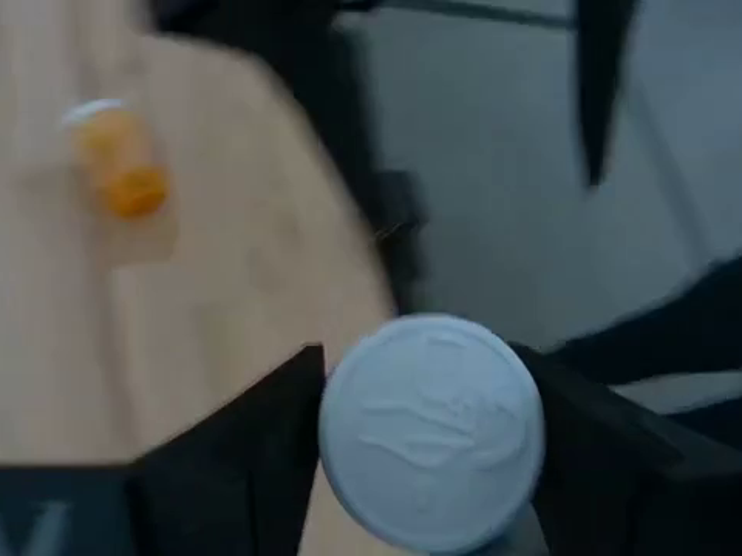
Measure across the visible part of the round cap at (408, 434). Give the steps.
Physical span ≈ 3.9 cm
Edge pixels: (319, 434), (544, 434)
Apparent span = 544 − 319 = 225 px
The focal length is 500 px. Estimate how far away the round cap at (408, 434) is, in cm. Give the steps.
Depth = focal length × physical span ÷ apparent span = 500 × 3.9 ÷ 225 = 8.7 cm
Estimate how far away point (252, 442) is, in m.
0.06
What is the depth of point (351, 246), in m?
0.42
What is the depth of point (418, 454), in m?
0.09
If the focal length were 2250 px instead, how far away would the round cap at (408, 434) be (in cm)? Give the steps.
Depth = focal length × physical span ÷ apparent span = 2250 × 3.9 ÷ 225 = 39.0 cm
